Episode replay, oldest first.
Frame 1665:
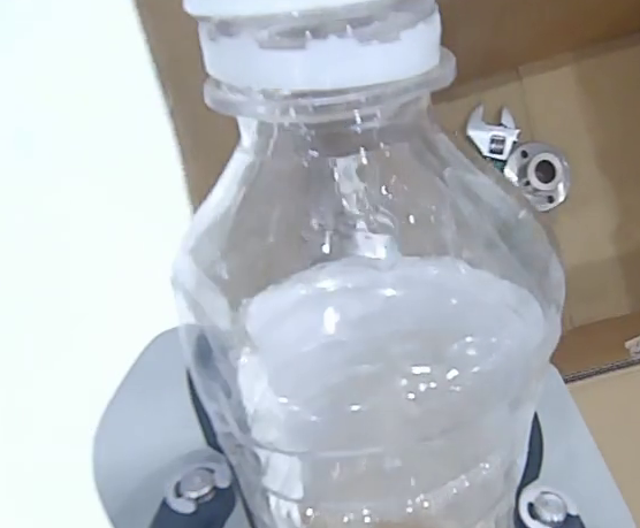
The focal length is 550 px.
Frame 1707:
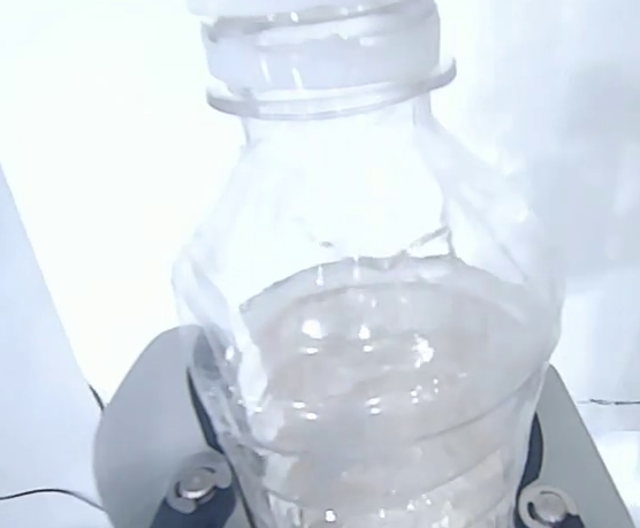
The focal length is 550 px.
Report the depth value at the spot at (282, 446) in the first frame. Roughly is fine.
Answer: 9cm
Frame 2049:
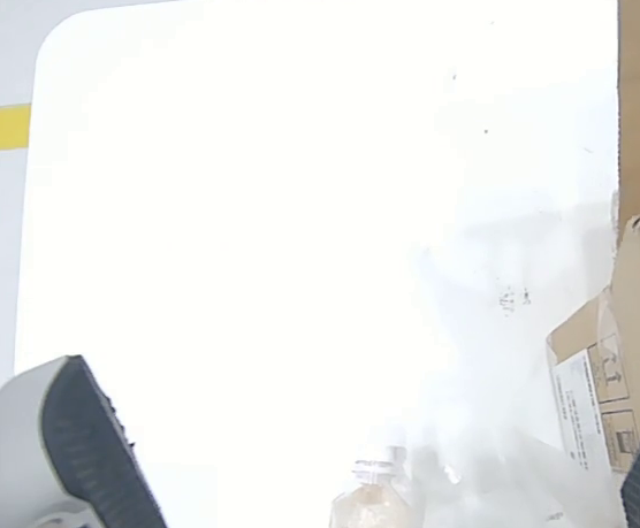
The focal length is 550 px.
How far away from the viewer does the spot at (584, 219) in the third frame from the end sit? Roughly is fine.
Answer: 47cm
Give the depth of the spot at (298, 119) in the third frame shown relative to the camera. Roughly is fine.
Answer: 51cm
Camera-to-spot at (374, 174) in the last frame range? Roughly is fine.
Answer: 48cm
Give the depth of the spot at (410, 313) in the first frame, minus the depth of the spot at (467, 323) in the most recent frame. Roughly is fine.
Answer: -34cm
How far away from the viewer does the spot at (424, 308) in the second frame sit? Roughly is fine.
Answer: 9cm
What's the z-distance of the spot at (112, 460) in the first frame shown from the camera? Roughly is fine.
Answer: 10cm
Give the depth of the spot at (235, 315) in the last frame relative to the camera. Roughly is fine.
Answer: 46cm
